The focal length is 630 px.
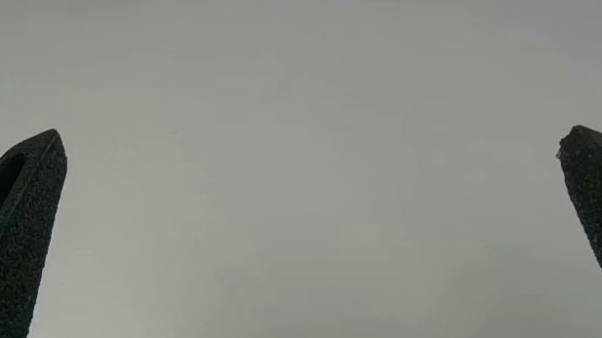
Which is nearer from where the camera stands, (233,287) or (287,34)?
(233,287)

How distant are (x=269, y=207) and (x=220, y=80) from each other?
99mm

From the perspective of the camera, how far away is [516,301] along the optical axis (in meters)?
0.253

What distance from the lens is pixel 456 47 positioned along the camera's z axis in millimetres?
382

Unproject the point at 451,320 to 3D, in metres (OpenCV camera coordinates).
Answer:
(0.058, 0.059, 0.246)

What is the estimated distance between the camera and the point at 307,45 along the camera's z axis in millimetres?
379

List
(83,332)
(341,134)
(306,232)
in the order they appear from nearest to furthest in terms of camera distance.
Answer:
(83,332), (306,232), (341,134)

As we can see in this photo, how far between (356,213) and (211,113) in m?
0.099

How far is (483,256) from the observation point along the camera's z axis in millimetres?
268

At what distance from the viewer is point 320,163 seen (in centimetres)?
30.6

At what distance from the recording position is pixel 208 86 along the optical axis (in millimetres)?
347

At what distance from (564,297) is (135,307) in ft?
0.558

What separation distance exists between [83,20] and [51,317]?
0.219m

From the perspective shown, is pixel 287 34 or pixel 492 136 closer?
pixel 492 136

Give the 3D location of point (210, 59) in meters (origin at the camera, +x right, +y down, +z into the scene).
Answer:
(-0.053, -0.064, 0.364)

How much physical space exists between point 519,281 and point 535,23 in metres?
0.207

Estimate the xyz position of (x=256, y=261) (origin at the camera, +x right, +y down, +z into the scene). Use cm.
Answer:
(-1.9, 3.8, 26.2)

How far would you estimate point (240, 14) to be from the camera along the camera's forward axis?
1.317 feet

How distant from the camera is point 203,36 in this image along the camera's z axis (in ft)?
1.250

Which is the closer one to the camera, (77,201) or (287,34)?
(77,201)

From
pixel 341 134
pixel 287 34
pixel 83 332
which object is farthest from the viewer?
pixel 287 34

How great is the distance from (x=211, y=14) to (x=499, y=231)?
0.744 feet

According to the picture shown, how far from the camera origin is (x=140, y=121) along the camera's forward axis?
323 mm
